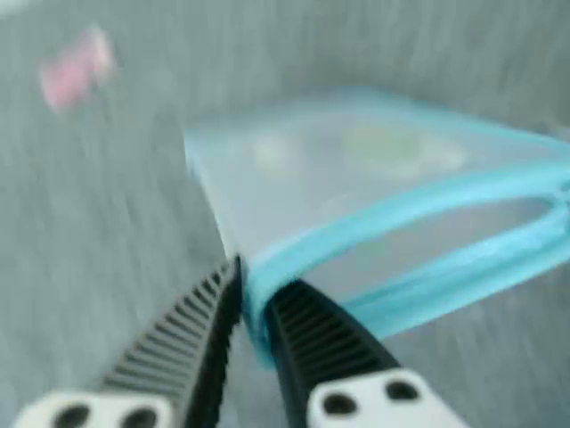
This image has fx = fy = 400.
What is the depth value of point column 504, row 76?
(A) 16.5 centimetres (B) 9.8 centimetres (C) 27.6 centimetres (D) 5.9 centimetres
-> (C) 27.6 centimetres
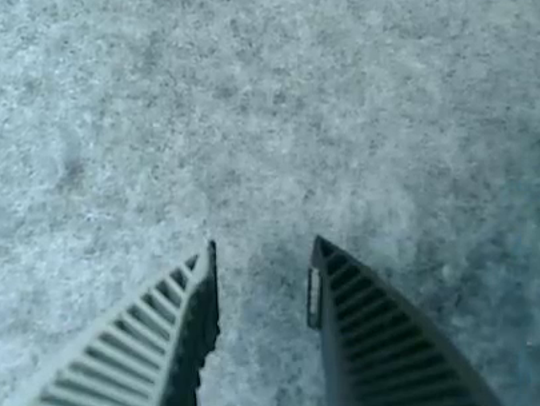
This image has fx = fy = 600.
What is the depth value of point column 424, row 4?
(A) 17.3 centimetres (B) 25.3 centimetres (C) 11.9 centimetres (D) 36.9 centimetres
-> (A) 17.3 centimetres
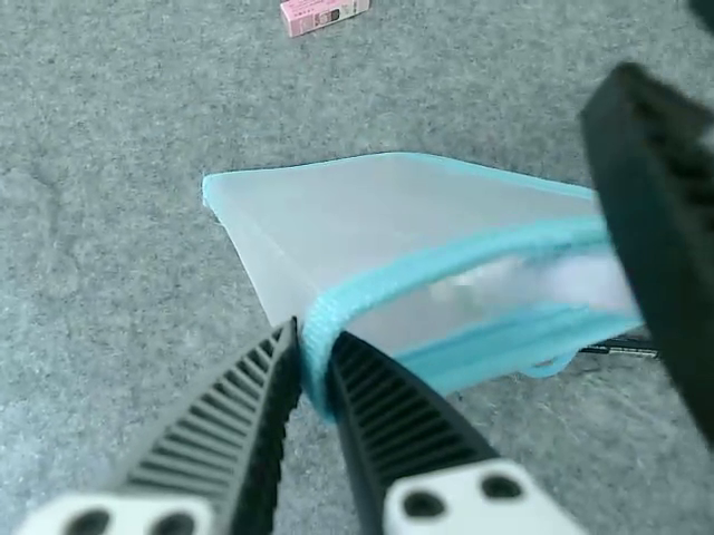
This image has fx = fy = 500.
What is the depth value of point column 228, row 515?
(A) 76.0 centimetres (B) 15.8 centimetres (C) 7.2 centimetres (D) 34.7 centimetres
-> (C) 7.2 centimetres
